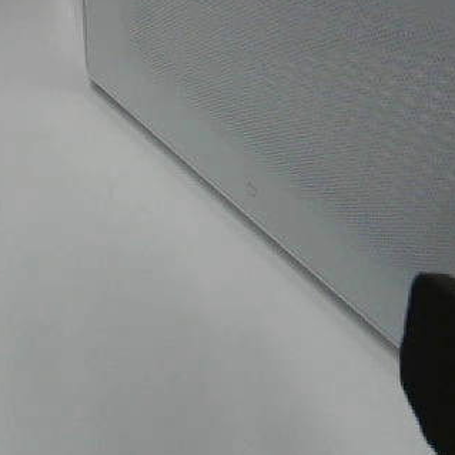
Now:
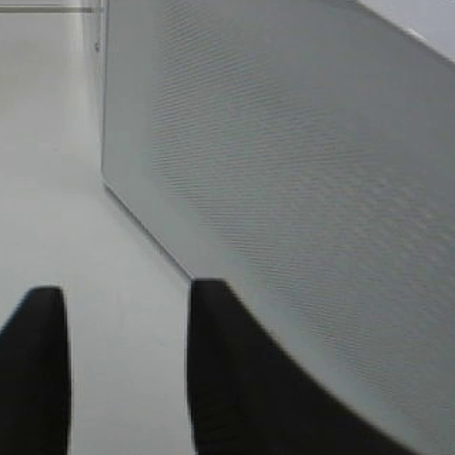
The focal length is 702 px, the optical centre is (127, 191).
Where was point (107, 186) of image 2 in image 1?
[93, 80]
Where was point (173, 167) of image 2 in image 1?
[149, 41]
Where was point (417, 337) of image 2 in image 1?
[373, 145]
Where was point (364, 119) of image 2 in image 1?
out of view
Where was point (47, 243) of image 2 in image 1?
[38, 136]
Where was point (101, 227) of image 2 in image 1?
[90, 120]
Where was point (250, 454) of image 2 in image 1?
on the gripper
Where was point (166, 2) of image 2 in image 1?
out of view
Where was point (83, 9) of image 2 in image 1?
out of view
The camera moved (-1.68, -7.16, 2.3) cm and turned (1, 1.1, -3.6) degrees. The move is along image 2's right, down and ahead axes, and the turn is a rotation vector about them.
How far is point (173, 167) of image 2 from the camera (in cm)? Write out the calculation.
Match in image 1: (149, 41)
Lens distortion: small
Without the rotation = (149, 41) rotated by (-1, -1.1, 3.6) degrees = (144, 55)
Shift in y = 55 − 167 = -112 px
Pixels from centre = 55 − 191 = -136 px
Depth = (focal length × move down − pixels from centre × move ahead) / shift = (702 × (-7.16) − (-136) × 2.3) / (-112) = (-5026.32 − (-312.8)) / (-112) = -4713.52 / (-112) = 42.1 cm
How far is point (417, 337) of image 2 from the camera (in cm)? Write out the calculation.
Match in image 1: (373, 145)
Lens distortion: small
Without the rotation = (373, 145) rotated by (-1, -1.1, 3.6) degrees = (360, 173)
Shift in y = 173 − 337 = -164 px
Pixels from centre = 173 − 191 = -18 px
Depth = (focal length × move down − pixels from centre × move ahead) / shift = (702 × (-7.16) − (-18) × 2.3) / (-164) = (-5026.32 − (-41.4)) / (-164) = -4984.92 / (-164) = 30.4 cm
